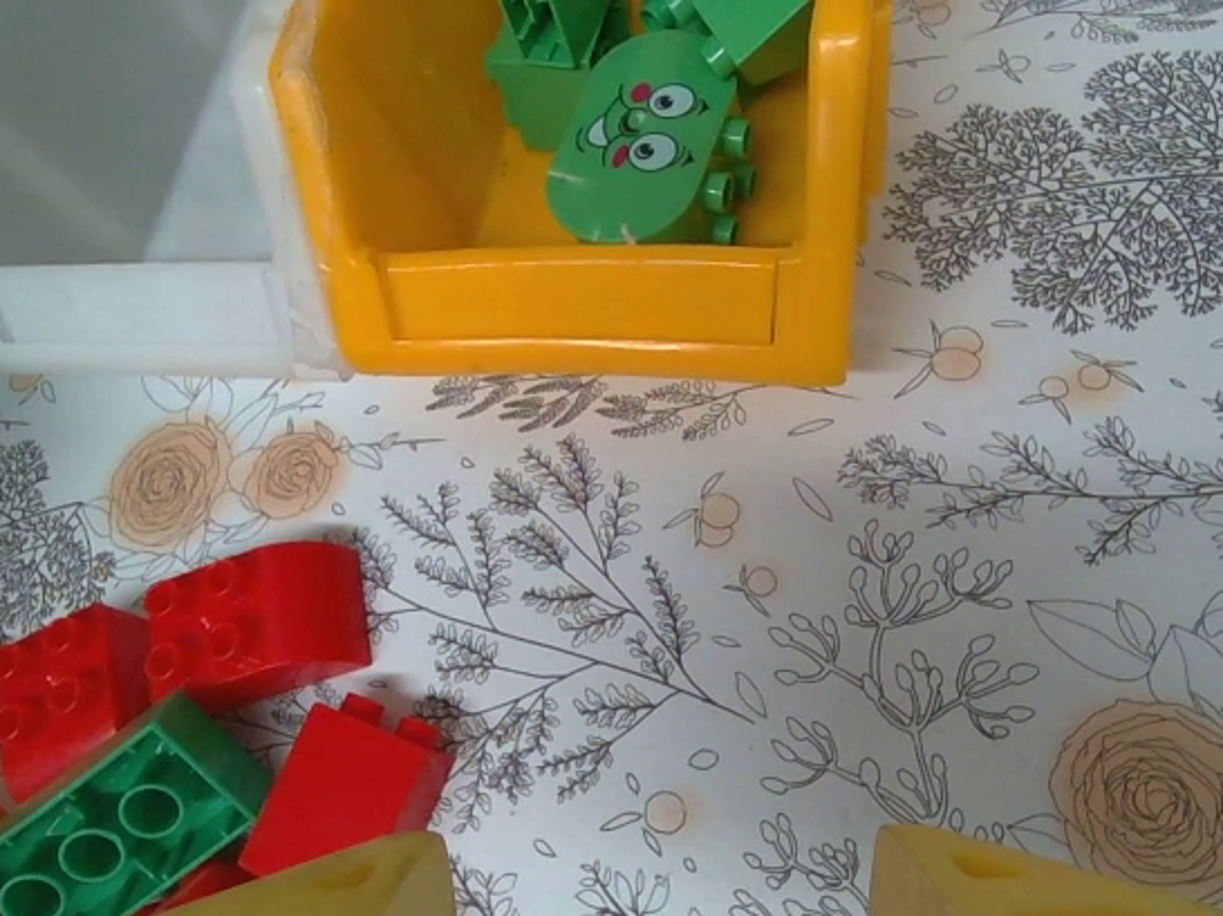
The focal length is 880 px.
[request] If the image were flipped top-to-bottom, would the red lego at pixel (258, 625) lie to the left or right of the small green lego at pixel (758, 34)?
[reply] left
[request] Moving your eyes upward from the bottom of the picture, which do you hit first: the small green lego at pixel (758, 34) or the red lego at pixel (258, 625)?
[reply] the red lego
[request] In top-left-origin pixel coordinates, is the y of the red lego at pixel (258, 625) minus the y of the small green lego at pixel (758, 34) negative or positive?
[reply] positive
[request] Suppose a straight sweep across the picture passes the red lego at pixel (258, 625) and then the small green lego at pixel (758, 34). Does it end on the left or right side?
[reply] right
